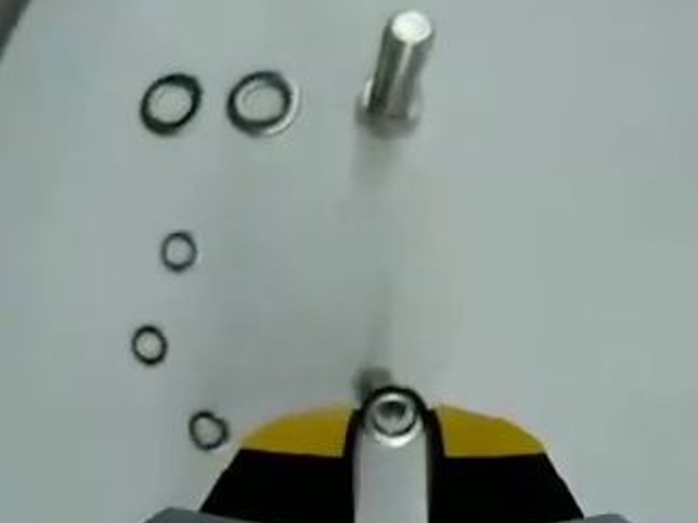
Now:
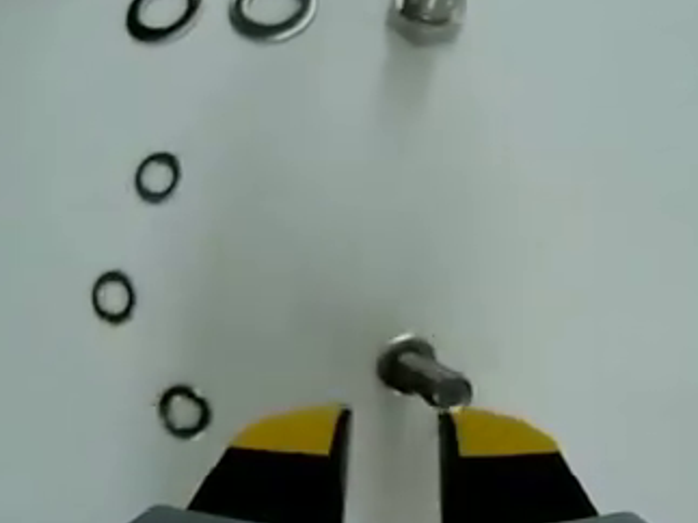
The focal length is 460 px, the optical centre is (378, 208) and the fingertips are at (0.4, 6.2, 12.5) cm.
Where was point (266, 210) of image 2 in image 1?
[266, 278]
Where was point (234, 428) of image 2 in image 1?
[246, 432]
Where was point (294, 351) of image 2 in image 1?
[294, 383]
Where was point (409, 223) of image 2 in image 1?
[383, 285]
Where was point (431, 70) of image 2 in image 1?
[398, 157]
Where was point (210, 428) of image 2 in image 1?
[228, 442]
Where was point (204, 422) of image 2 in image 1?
[223, 438]
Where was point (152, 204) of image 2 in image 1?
[175, 273]
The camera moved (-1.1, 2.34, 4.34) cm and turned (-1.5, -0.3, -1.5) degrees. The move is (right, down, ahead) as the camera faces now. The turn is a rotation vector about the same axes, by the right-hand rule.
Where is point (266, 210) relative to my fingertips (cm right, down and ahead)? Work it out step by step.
Same point in image 1: (266, 278)
Lens distortion: small
Corrected for the turn = (266, 278) rotated by (1.5, 0.3, 1.5) degrees = (267, 263)
Disparity in y = 263 - 210 = 53 px
Pixels from centre = 263 - 208 = 55 px
Depth = (focal length * move down - pixels from centre * move ahead) / disparity = (460 * 2.34 - 55 * 4.34) / 53 = (1076.4 - 238.7) / 53 = 837.7 / 53 = 15.8 cm
Right of the camera = (x - centre x) * depth / focal length = (266 - 378) * 15.8 / 460 = -3.8 cm
Down from the camera = (y - centre y) * depth / focal length = (210 - 208) * 15.8 / 460 = 0.1 cm
Offset = (right, down, depth) - fingertips = (-3.8, 0.1, 15.8) - (0.4, 6.2, 12.5) = (-4.2, -6.1, 3.3) cm
If I closed now, would that point be between the fingertips? no
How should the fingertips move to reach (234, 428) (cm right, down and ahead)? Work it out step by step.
Same point in image 1: (246, 432)
Lens distortion: too large to triangulate
Depth by eye ≈ 13.3 cm
Right of the camera ≈ -4.7 cm
Down from the camera ≈ 7.2 cm
Offset = (right, down, depth) - fingertips = (-4.7, 7.2, 13.3) - (0.4, 6.2, 12.5) = (-5.1, 1.0, 0.8) cm
If I closed now, would that point be between the fingertips? no
